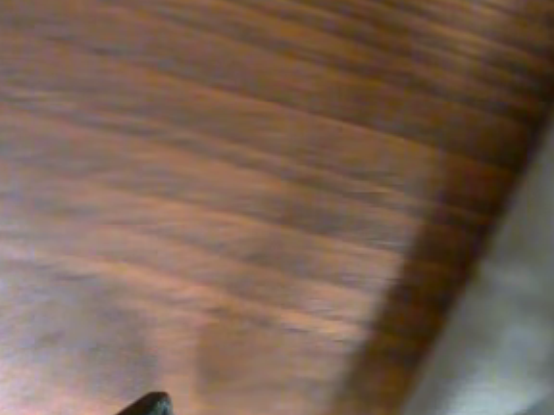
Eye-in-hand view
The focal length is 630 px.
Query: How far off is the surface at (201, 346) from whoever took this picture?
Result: 110 millimetres
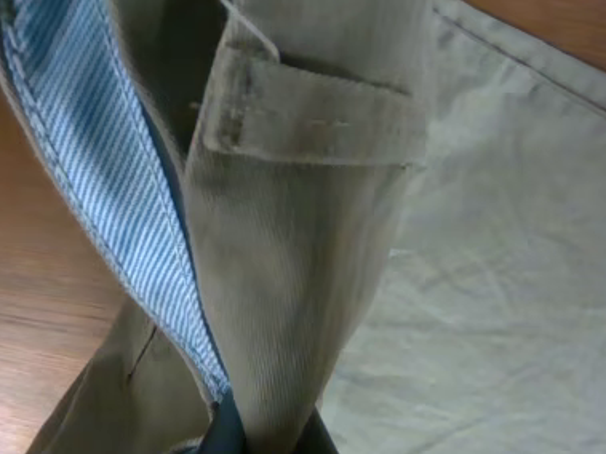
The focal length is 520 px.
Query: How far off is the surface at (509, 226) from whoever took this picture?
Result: 310 millimetres
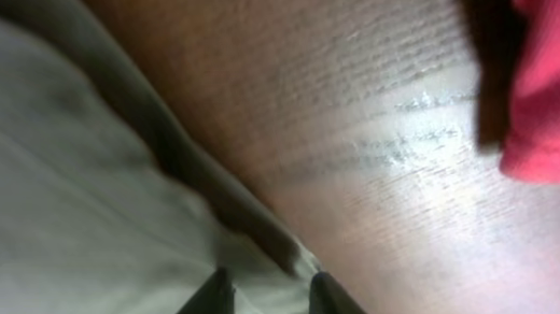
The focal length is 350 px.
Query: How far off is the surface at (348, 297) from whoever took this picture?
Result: 76 millimetres
